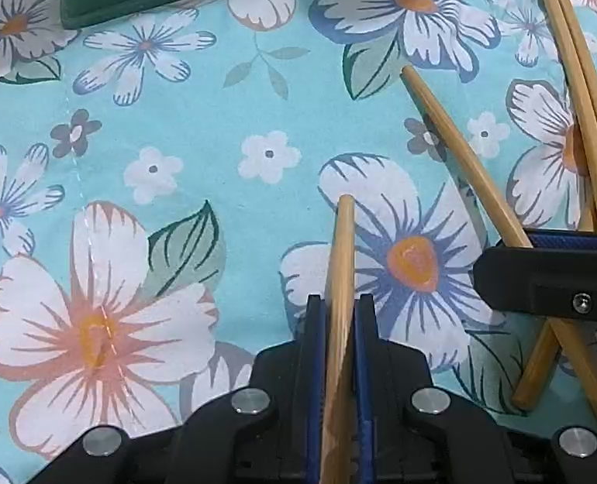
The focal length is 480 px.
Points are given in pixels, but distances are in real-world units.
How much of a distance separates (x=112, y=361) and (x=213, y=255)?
0.128 ft

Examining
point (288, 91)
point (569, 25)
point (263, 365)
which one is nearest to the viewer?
point (263, 365)

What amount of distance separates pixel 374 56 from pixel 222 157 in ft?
0.215

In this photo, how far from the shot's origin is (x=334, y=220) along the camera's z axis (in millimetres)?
132

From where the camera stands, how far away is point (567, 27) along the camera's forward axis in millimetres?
168

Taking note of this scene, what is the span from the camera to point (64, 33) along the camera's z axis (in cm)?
15.6

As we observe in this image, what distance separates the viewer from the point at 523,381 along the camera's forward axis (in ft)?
0.379

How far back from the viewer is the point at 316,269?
0.413 ft

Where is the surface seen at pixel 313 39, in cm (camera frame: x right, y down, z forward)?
(0.5, -7.1, 15.7)

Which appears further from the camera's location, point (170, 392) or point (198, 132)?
point (198, 132)

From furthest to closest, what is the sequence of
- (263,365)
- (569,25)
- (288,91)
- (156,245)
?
(569,25) → (288,91) → (156,245) → (263,365)

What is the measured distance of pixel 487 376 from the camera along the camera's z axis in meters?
0.116

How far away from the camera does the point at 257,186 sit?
0.134m

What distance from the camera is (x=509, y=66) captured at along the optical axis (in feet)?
0.526

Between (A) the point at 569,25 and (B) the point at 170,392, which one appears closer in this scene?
(B) the point at 170,392

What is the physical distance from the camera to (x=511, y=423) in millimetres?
112

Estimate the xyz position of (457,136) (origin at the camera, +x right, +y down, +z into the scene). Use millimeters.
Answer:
(50, -33, 141)

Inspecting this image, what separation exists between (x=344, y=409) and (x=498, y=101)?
11.7 centimetres

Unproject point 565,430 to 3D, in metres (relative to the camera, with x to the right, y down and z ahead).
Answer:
(0.043, 0.033, 0.066)

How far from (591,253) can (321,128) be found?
0.284ft

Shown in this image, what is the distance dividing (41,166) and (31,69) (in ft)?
0.146

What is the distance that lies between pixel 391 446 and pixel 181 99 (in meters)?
0.118
